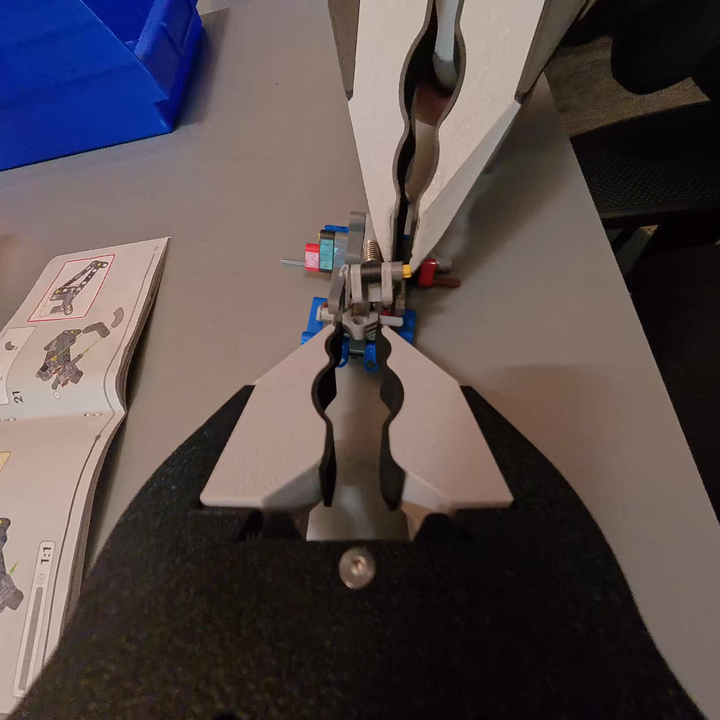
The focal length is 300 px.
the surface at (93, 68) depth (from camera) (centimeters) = 22.9
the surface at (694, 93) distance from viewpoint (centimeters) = 99.3
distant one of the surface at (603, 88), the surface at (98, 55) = surface at (603, 88)
